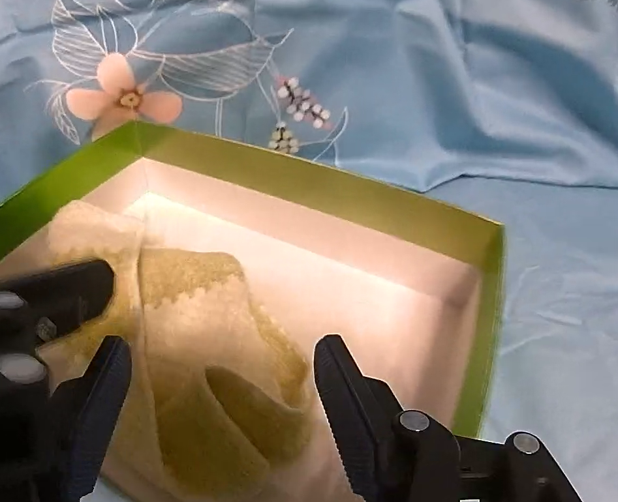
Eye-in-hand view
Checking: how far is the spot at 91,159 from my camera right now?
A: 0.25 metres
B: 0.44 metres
A
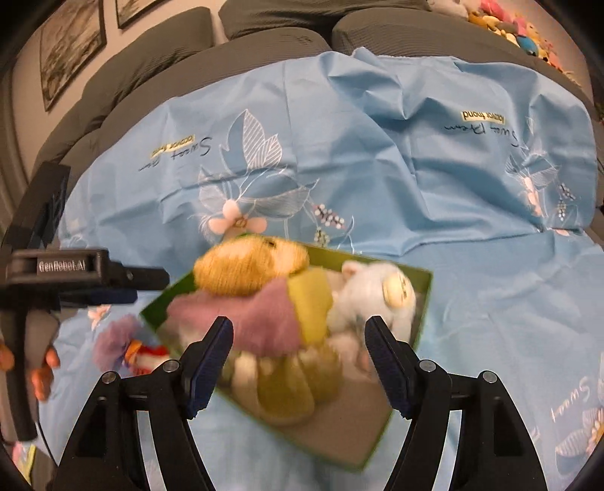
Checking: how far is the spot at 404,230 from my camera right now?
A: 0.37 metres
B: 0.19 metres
A
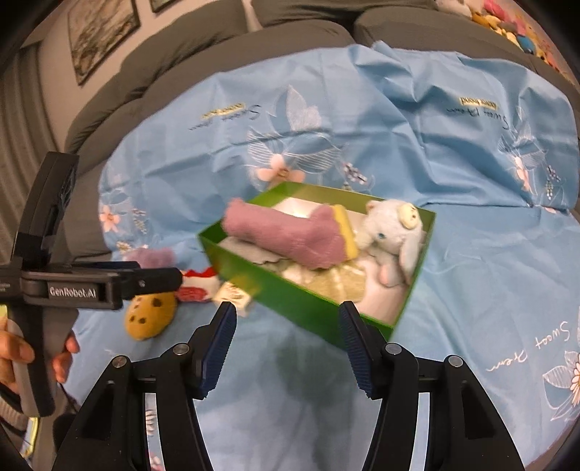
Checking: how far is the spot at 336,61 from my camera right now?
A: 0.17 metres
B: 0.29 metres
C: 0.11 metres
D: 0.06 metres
B
